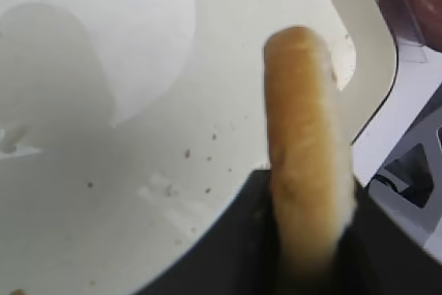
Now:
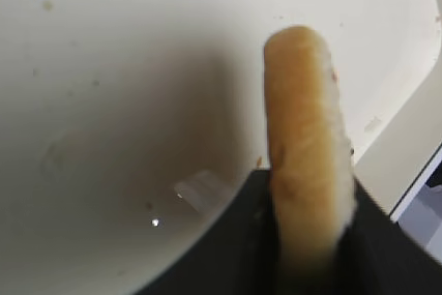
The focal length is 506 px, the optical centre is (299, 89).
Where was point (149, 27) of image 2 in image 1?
[79, 47]
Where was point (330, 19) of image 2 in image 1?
[237, 38]
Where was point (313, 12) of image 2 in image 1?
[219, 33]
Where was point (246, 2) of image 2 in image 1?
[158, 27]
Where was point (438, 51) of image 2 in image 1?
[354, 62]
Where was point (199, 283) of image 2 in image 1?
on the gripper
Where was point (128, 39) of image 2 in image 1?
[64, 56]
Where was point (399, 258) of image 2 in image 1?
on the gripper
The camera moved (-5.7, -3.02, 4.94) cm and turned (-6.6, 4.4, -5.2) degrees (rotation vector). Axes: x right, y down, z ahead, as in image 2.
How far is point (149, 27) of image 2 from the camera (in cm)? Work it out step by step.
In image 1: (79, 47)
Lens distortion: small
With the camera's turn undone = (79, 47) rotated by (6.6, -4.4, 5.2) degrees = (34, -38)
Parallax in x = 34 - 149 = -115 px
Pixels from centre = 34 - 299 = -265 px
Depth = (focal length × move right - pixels from centre × move ahead) / parallax = (506 × (-5.7) - (-265) × 4.94) / (-115) = (-2884.2 - (-1309.1)) / (-115) = -1575.1 / (-115) = 13.7 cm
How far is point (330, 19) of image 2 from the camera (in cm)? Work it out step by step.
In image 1: (237, 38)
Lens distortion: small
With the camera's turn undone = (237, 38) rotated by (6.6, -4.4, 5.2) degrees = (203, -30)
Parallax in x = 203 - 330 = -127 px
Pixels from centre = 203 - 299 = -96 px
Depth = (focal length × move right - pixels from centre × move ahead) / parallax = (506 × (-5.7) - (-96) × 4.94) / (-127) = (-2884.2 - (-474.24)) / (-127) = -2409.96 / (-127) = 19.0 cm
